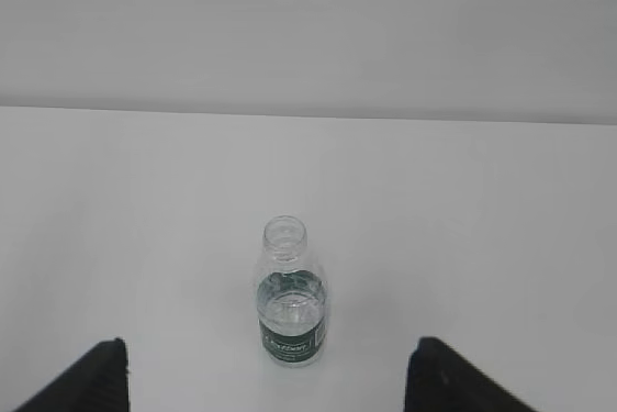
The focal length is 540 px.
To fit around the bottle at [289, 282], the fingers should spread 2.2 inches.
